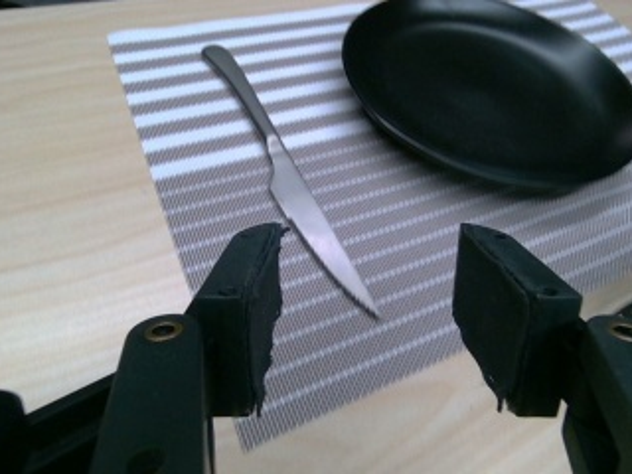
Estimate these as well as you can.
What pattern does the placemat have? The placemat has grey and white stripes.
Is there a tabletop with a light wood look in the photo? Yes, the tabletop has a light wood look.
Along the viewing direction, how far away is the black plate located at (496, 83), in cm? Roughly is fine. Looks like 31 cm.
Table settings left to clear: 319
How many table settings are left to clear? 319 table settings
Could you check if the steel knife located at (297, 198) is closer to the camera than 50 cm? yes
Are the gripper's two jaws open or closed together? Open
